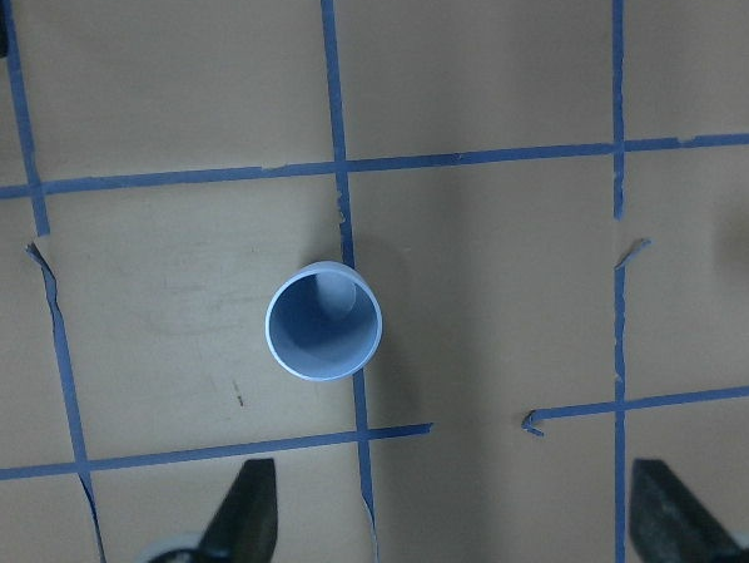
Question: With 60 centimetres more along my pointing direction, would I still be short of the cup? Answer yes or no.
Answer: no

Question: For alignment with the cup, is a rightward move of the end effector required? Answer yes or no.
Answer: no

